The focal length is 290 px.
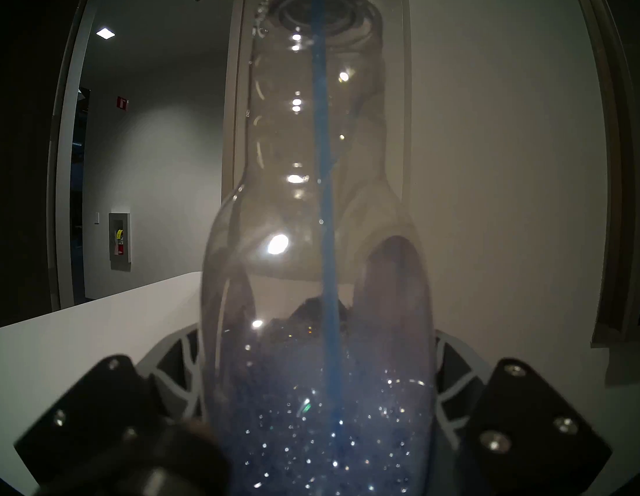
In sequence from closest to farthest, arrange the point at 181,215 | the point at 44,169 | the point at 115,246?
the point at 44,169
the point at 181,215
the point at 115,246

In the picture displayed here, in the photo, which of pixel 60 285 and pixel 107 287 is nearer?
pixel 60 285

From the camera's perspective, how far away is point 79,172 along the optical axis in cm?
296.9

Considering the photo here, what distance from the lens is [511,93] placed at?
34.2 centimetres

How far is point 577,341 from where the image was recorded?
344 millimetres

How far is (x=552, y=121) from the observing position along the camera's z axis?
332mm

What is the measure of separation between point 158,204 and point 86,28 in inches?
73.17

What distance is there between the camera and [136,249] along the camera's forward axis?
2822mm

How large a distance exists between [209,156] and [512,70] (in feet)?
8.250

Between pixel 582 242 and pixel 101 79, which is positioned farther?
pixel 101 79

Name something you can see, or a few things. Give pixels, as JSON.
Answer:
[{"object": "bottle", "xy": [306, 193]}]

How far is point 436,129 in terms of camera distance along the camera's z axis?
0.372 metres

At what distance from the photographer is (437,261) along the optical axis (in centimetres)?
38.6

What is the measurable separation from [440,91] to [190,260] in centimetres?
268.0

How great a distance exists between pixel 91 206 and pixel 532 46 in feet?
13.160

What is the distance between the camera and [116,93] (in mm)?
2696

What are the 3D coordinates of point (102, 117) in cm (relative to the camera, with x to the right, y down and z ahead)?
(-249.3, -148.7, 279.6)

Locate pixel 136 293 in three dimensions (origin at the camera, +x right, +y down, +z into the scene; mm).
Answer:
(-325, 82, 472)
